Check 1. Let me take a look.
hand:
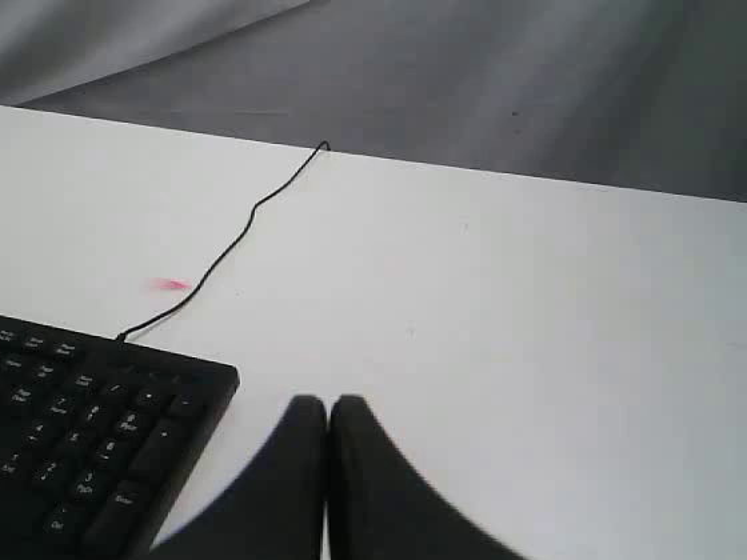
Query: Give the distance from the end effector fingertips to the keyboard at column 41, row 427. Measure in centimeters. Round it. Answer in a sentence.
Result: From the end effector fingertips to the keyboard at column 41, row 427 it is 25 cm.
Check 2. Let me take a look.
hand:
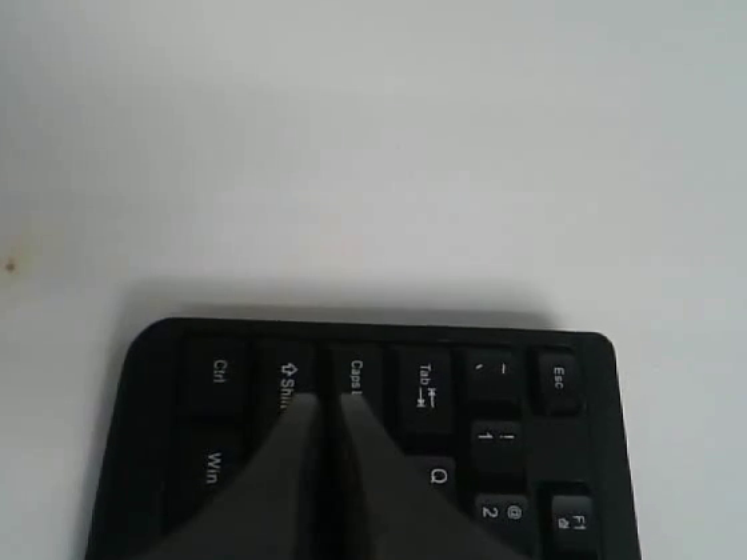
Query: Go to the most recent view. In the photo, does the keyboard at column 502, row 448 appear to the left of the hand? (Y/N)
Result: N
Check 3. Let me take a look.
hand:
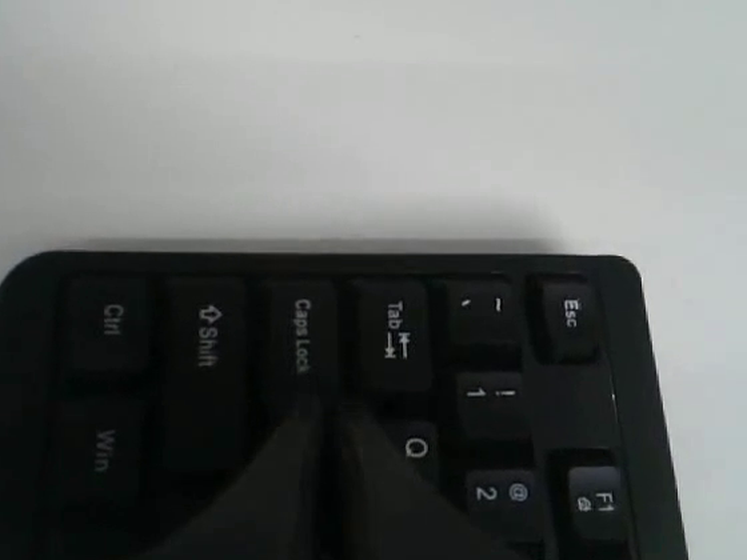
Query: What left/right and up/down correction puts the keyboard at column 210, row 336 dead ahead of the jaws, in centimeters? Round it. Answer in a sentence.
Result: To aim the arm at the keyboard at column 210, row 336, jog it 2 cm left and 2 cm up.
